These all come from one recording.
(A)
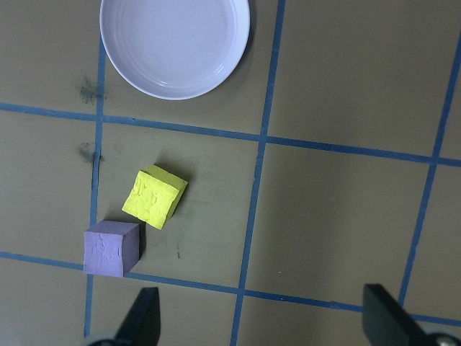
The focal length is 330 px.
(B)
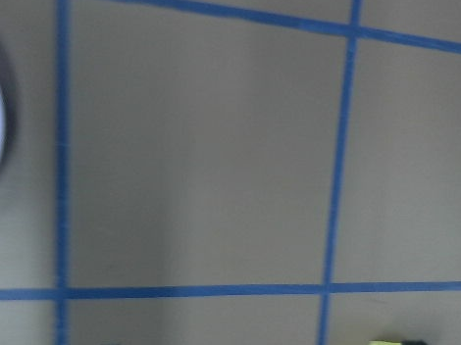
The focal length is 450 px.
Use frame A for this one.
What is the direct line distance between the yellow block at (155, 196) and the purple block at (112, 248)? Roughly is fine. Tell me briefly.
Just about 96 mm.
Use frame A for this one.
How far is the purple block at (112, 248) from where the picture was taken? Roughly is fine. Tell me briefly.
Estimated at 456 mm.
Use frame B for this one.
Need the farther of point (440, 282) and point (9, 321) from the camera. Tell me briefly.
Point (440, 282), I'd say.
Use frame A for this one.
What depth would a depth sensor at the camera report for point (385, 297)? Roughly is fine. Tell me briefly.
Somewhere near 130 mm.
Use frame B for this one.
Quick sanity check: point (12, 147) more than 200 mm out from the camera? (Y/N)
Y
